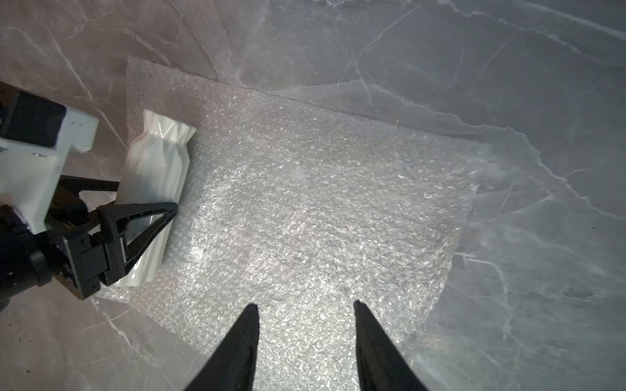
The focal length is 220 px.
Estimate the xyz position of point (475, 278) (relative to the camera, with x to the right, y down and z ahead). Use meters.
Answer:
(0.147, 0.071, 0.191)

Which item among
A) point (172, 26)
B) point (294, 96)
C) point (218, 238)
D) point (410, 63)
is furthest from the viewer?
point (172, 26)

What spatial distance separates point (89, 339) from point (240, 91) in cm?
41.6

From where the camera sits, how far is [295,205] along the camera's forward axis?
0.240m

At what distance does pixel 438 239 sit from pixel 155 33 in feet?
1.376

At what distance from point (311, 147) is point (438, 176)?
12.5 centimetres

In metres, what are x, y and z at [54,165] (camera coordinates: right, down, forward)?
(-0.190, -0.018, 0.165)

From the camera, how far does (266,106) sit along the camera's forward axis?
0.251 metres

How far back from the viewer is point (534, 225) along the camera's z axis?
0.588ft

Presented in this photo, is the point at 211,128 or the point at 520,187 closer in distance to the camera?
the point at 520,187

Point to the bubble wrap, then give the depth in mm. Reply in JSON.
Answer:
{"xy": [322, 203], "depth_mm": 231}

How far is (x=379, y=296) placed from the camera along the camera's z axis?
0.702ft

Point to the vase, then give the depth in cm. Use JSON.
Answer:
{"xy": [156, 168], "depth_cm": 24.3}

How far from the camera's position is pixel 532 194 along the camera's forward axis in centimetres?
18.0

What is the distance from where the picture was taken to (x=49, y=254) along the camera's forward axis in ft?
0.601

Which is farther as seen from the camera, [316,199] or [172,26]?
[172,26]

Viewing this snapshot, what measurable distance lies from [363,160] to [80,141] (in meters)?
0.245

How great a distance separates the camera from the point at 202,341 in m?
0.274

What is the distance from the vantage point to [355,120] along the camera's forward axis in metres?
0.221
